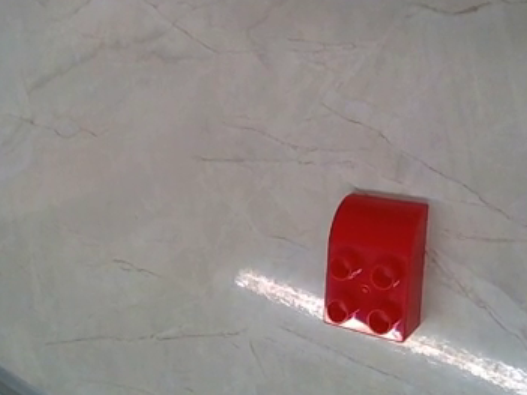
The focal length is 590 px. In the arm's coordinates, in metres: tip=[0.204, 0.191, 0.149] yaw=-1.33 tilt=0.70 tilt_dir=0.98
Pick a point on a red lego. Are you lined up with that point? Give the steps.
Red lego: pixel (379, 233)
Where the gripper would land, going straight down: (465, 233)
Offset right in the picture ≈ -0.027 m
Offset up in the picture ≈ 0.000 m
Picture right, in the arm's axes = (cos(yaw), sin(yaw)) = (cos(-1.33), sin(-1.33)) = (0.238, -0.971)
Picture up, in the arm's axes = (-sin(yaw), cos(yaw)) = (0.971, 0.238)
Move = offset right × picture right + offset up × picture up = -0.027 × (0.238, -0.971) + 0.000 × (0.971, 0.238) = (-0.006, 0.026) m
New position = tip + move = (0.204, 0.191) + (-0.006, 0.026) = (0.198, 0.217) m
Length of the move = √((-0.006)² + 0.026²) = 0.027 m
Lined up (within 0.02 m)? 0.027 ≥ 0.02, so no
